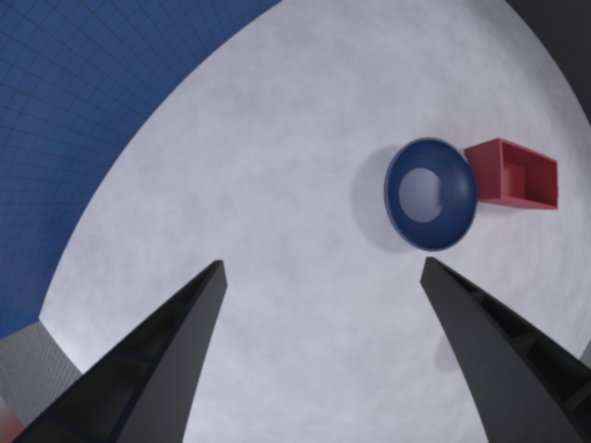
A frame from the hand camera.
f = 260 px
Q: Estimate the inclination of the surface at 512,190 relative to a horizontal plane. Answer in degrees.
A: 0°
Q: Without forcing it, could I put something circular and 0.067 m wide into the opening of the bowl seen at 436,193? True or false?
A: true
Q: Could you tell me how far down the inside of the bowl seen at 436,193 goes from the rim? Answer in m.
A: 0.031 m
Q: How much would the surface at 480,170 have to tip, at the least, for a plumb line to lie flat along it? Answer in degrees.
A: 0°
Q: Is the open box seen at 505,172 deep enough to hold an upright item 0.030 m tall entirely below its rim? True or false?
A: true
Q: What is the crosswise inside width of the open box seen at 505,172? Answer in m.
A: 0.059 m
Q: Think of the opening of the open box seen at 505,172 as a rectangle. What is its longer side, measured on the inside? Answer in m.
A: 0.125 m
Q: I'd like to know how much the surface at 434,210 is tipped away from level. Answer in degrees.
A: 1°
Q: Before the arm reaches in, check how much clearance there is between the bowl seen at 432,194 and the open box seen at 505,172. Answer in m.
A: 0.005 m
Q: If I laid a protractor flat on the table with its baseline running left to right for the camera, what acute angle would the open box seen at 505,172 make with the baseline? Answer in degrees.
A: 4°
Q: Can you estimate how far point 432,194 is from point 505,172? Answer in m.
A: 0.140 m
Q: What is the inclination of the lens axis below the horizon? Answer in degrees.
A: 87°
